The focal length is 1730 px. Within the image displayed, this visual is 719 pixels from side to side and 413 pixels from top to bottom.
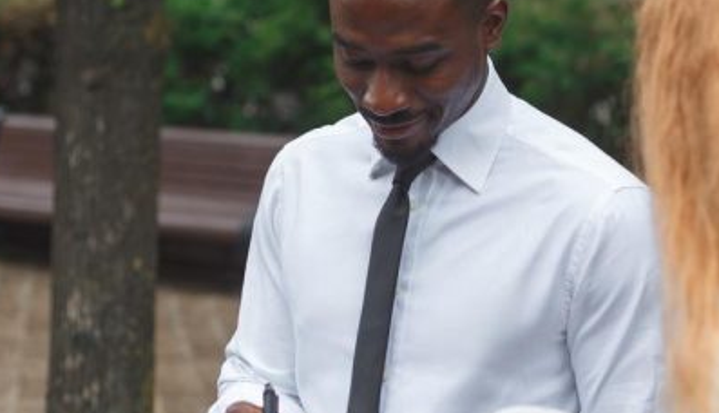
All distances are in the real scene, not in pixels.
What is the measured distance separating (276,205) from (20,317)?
705 centimetres

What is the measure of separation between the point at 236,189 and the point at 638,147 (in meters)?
9.05

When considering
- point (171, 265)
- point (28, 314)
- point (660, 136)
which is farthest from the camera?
point (171, 265)

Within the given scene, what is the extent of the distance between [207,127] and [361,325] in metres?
10.2

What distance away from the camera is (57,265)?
16.0ft

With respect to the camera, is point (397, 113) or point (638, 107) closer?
point (638, 107)

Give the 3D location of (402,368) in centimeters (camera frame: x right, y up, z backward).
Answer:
(5, -20, -218)

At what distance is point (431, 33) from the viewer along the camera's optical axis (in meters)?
2.20

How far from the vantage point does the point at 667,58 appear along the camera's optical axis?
1.60m

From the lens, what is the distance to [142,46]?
486 cm

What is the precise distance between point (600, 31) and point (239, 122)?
291 cm

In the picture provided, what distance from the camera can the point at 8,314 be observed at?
30.6ft

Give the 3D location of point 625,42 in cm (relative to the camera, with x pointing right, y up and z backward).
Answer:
(152, 94, -990)

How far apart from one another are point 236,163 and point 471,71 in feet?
28.1

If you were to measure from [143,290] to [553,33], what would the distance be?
5900 mm

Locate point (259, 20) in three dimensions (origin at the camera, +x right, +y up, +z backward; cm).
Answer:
(-69, 128, -1202)

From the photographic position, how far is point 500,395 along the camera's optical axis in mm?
2148

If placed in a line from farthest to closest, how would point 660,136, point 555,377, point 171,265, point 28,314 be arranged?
point 171,265 > point 28,314 > point 555,377 > point 660,136

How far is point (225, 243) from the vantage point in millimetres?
10097

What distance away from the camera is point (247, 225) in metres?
10.00

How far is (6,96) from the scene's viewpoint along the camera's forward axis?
12.9m

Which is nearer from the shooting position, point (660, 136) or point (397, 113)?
point (660, 136)

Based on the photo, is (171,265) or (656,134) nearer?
(656,134)
